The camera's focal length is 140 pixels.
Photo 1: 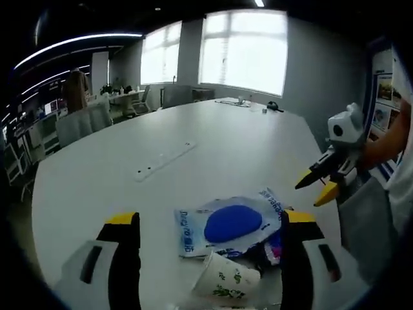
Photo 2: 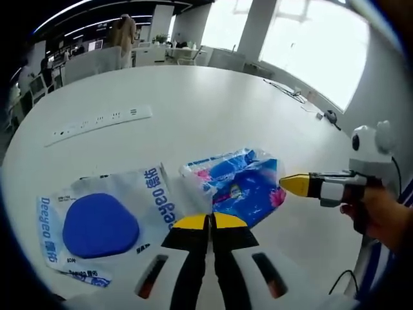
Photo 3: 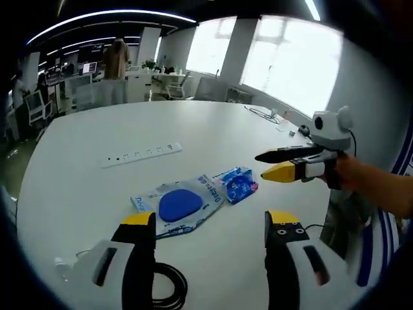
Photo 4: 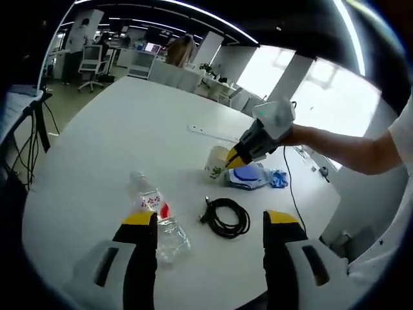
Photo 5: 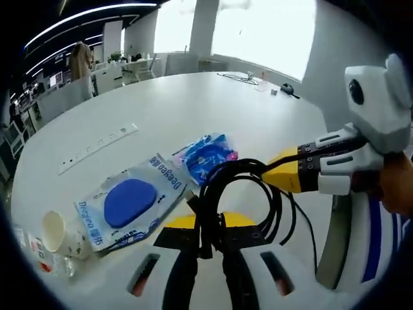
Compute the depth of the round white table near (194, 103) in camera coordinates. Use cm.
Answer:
54
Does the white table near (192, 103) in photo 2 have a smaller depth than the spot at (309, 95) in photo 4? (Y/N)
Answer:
Y
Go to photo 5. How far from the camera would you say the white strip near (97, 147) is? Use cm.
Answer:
28
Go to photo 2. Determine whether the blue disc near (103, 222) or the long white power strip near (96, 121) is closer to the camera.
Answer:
blue disc
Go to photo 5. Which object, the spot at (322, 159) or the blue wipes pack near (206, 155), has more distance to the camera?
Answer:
blue wipes pack near (206, 155)
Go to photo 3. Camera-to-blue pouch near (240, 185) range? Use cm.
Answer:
40
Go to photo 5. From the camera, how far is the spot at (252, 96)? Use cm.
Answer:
74
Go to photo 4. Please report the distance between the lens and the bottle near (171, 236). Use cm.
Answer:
17
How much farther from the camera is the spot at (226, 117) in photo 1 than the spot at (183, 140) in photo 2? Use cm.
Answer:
71
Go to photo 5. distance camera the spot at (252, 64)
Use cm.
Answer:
183
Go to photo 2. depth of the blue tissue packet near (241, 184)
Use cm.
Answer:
16
